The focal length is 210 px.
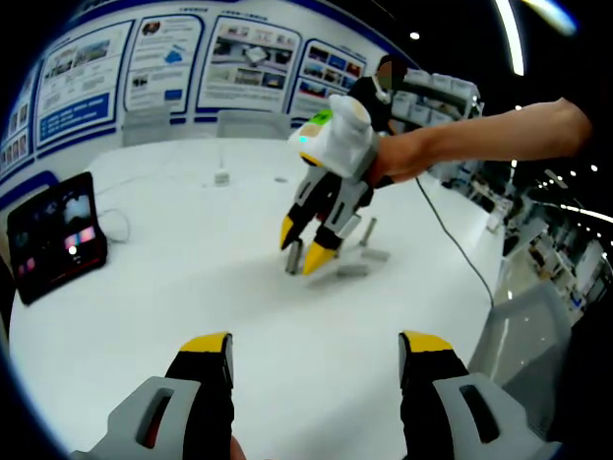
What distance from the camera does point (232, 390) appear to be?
140 millimetres

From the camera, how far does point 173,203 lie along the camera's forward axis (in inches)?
14.20

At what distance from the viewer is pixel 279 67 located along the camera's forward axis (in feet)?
5.48

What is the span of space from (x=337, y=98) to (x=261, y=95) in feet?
6.97

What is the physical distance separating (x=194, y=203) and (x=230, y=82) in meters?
1.87

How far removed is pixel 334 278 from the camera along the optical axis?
298mm

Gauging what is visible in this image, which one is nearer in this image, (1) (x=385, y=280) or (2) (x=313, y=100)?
(1) (x=385, y=280)

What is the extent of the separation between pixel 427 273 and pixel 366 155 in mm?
290

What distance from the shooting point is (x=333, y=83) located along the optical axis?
206.6 cm

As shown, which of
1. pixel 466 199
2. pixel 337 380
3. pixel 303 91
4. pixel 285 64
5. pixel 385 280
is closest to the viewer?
pixel 337 380

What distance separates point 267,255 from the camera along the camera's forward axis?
306 millimetres

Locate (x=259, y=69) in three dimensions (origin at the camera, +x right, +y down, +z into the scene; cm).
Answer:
(-48.1, -160.4, 159.2)

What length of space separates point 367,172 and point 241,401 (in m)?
0.26

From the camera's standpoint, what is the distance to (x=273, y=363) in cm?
17.4

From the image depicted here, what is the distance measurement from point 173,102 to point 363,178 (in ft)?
6.75

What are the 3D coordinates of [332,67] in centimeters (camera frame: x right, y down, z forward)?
(28.5, -193.1, 191.1)

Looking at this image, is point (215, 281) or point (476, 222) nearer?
point (215, 281)

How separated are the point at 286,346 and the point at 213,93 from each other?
84.11 inches

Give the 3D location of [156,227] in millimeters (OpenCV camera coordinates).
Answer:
(-258, -7, 293)

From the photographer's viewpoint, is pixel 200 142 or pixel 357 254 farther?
pixel 200 142

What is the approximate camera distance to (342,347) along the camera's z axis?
20.5 centimetres

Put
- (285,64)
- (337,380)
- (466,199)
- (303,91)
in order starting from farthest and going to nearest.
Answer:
(303,91) → (285,64) → (466,199) → (337,380)

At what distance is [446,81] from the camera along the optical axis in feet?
5.25
